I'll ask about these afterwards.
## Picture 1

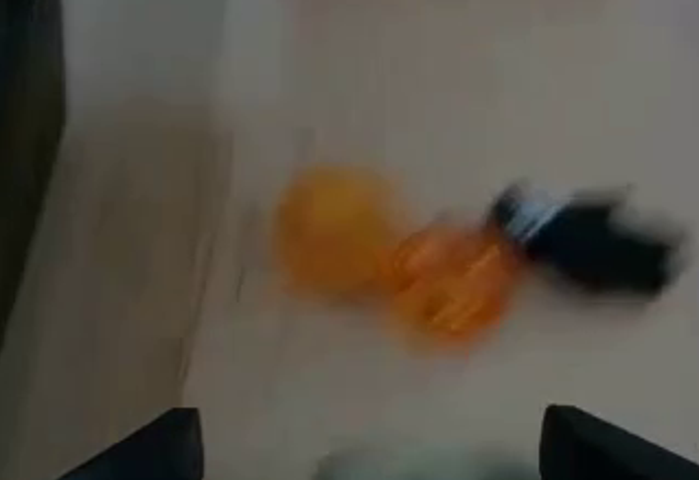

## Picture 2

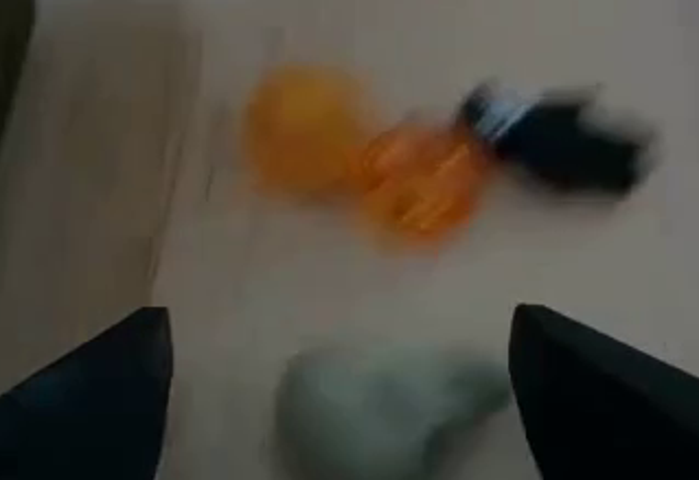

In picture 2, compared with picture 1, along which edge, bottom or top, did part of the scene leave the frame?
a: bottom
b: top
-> b
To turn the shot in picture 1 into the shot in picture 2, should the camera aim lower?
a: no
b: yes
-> b
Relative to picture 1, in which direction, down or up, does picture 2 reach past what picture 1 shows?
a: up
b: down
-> b
